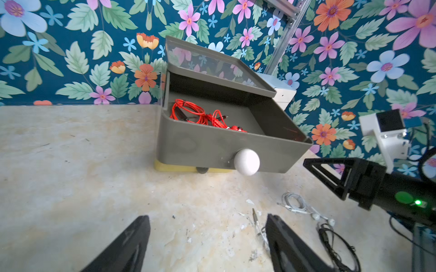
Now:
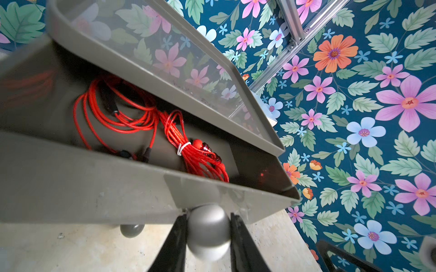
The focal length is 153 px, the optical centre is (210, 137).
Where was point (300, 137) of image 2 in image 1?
[325, 96]
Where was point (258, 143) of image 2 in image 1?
[255, 91]
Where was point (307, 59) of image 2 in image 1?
[309, 27]
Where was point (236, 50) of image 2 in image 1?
[242, 48]
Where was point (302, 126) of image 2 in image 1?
[323, 86]
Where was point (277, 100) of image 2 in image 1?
[293, 72]
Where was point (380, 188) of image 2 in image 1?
[424, 112]
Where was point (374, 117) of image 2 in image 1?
[391, 48]
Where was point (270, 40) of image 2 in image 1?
[268, 27]
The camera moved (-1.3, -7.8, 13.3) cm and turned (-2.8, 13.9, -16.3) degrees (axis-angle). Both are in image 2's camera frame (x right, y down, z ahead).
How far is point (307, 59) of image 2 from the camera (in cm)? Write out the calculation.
In image 1: (309, 27)
Lens distortion: small, but non-square pixels can throw off triangulation
Estimated depth: about 60.3 cm
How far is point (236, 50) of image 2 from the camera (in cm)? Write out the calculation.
In image 1: (242, 48)
Lens distortion: small, but non-square pixels can throw off triangulation
Estimated depth: about 50.9 cm
